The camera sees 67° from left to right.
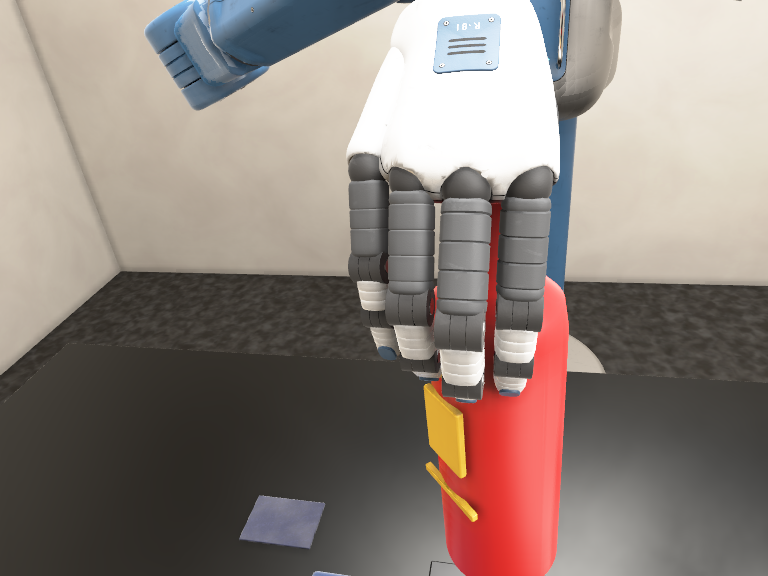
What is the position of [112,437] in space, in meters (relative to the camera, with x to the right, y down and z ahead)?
(-0.408, 0.225, 0.864)

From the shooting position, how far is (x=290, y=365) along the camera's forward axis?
970mm

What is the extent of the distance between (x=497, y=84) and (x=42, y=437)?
2.924 feet

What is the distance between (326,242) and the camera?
2.585m

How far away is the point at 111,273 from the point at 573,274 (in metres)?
2.202

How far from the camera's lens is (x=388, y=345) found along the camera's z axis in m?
0.332

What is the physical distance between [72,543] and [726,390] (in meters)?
0.899

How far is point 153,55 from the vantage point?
2288 mm

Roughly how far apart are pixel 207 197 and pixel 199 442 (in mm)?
1936

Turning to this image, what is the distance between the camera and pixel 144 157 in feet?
8.353

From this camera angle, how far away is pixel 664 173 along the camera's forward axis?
212.2 centimetres

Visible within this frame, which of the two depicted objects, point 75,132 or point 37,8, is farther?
point 75,132

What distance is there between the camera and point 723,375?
1.868m

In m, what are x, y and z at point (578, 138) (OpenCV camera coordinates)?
(0.717, -0.551, 2.120)

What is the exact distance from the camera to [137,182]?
2624mm

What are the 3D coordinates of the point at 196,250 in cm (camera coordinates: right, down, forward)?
(-90.1, -18.0, 276.1)

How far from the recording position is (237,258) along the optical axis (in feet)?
8.976

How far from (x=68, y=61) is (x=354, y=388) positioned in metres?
2.225

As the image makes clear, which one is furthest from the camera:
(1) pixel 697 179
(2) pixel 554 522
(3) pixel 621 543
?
(1) pixel 697 179

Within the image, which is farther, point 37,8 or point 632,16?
point 37,8

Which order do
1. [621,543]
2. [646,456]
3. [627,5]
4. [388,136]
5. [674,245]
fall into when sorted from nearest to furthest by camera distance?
[388,136] → [621,543] → [646,456] → [627,5] → [674,245]

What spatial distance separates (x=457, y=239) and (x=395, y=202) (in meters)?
0.038

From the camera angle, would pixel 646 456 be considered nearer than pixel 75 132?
Yes
